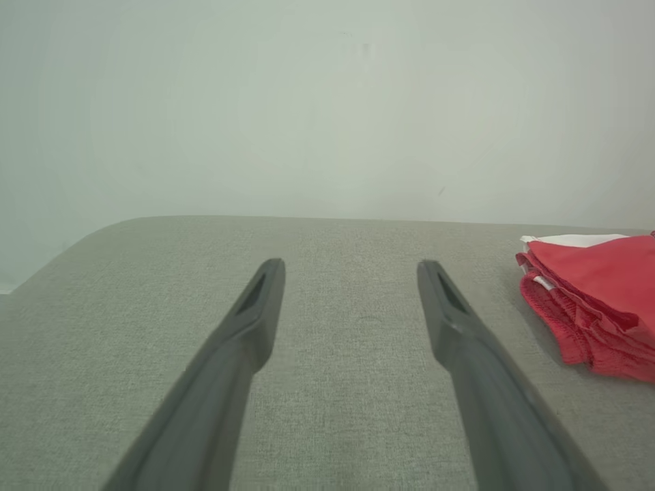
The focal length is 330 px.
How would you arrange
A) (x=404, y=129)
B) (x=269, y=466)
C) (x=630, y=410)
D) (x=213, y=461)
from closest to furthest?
1. (x=213, y=461)
2. (x=269, y=466)
3. (x=630, y=410)
4. (x=404, y=129)

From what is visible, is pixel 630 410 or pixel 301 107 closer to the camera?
pixel 630 410

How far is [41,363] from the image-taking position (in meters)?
0.250

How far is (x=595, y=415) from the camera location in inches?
8.54

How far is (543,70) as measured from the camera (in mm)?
592

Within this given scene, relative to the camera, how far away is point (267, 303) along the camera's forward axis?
89mm

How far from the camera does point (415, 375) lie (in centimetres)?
24.2

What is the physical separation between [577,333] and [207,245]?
39.0cm

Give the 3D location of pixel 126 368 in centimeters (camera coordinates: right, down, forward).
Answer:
(-15.1, 9.2, 24.5)

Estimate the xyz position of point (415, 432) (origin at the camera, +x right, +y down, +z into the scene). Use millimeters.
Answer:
(57, 122, 206)

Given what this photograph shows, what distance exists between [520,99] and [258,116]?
1.617 feet

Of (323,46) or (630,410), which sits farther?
(323,46)

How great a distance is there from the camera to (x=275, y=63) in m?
0.581

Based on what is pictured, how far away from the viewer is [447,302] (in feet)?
0.284

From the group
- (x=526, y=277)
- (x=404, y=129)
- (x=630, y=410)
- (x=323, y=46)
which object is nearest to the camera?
(x=630, y=410)

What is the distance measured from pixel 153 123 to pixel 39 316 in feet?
1.407

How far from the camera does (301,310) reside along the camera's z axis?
0.299 meters

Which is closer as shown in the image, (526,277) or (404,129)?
(526,277)

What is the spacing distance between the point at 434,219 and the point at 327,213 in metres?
0.232

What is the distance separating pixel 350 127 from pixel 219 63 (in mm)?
251

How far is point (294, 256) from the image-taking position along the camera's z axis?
38.2 centimetres

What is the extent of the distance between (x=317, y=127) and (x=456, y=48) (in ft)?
0.913

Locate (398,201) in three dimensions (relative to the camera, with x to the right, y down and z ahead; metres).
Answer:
(0.148, -0.092, 0.692)
